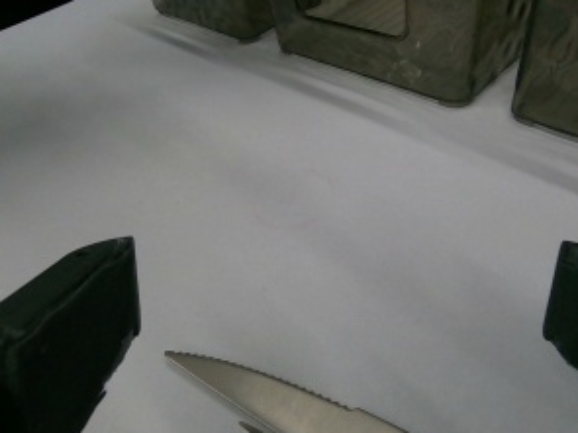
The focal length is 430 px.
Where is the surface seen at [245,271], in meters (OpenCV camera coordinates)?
(-0.018, 0.023, 0.180)

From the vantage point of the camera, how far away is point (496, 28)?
206 millimetres

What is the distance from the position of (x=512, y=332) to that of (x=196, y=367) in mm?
109

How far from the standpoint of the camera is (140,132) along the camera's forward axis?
27.2 cm

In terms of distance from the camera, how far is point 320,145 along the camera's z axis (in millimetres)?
225

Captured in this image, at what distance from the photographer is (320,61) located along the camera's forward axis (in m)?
0.283

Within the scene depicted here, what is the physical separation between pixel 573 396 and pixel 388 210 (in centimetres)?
9.3

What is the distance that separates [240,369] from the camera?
0.489 feet

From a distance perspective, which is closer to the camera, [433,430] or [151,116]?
[433,430]

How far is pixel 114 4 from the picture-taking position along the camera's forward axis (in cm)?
45.4

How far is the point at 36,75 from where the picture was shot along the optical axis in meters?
0.371

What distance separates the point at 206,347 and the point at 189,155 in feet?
0.400

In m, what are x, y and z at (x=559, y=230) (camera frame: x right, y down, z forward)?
(0.104, 0.005, 0.161)

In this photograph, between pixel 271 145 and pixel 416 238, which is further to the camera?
pixel 271 145

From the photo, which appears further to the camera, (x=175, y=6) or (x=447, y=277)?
(x=175, y=6)

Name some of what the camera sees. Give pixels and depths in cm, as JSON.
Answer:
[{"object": "serrated knife", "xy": [294, 404], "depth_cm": 13.7}]

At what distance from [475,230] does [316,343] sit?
78 mm

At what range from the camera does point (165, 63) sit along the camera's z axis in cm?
33.2
